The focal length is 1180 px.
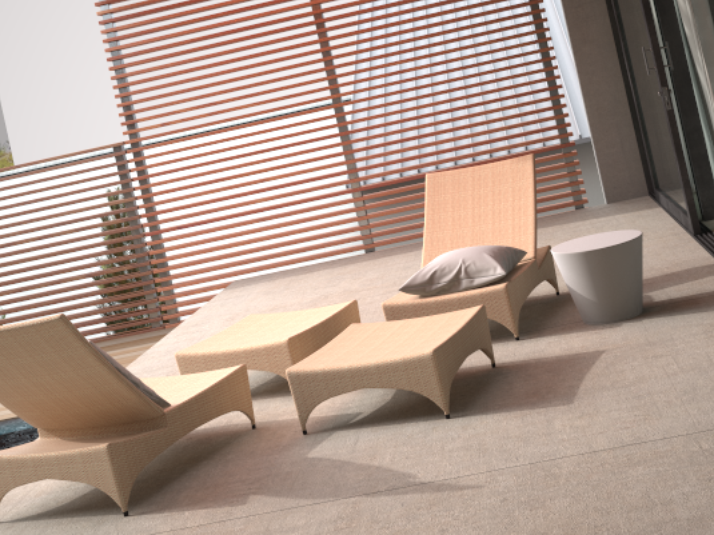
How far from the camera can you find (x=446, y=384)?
5049 mm

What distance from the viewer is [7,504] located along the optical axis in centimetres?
533

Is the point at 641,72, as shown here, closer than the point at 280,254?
Yes

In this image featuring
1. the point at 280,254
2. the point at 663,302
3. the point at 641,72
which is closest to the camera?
the point at 663,302

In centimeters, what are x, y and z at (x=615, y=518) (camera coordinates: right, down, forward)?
(77, 73, 364)

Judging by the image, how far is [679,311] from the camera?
5905mm

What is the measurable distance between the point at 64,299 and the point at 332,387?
6390 mm

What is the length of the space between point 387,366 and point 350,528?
1.09 metres

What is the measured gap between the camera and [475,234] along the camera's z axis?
688 centimetres

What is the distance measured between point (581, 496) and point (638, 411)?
79cm

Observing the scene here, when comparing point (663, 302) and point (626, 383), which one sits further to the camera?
point (663, 302)

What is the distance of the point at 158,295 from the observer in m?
11.8

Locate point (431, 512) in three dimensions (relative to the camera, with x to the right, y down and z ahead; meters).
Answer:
(0.25, 0.79, 4.04)

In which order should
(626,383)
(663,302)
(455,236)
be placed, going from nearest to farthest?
(626,383), (663,302), (455,236)

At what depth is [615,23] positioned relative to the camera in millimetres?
9924

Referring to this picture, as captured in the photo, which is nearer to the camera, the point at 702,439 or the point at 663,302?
the point at 702,439

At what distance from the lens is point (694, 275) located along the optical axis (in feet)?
21.7

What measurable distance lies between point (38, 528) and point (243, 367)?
1.14 meters

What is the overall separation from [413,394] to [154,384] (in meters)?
1.21

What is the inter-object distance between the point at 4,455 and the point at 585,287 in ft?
9.24

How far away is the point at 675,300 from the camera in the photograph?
614 centimetres

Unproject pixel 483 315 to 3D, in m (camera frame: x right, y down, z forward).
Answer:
(0.60, 0.22, 5.62)

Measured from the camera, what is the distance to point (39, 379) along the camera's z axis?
16.1ft
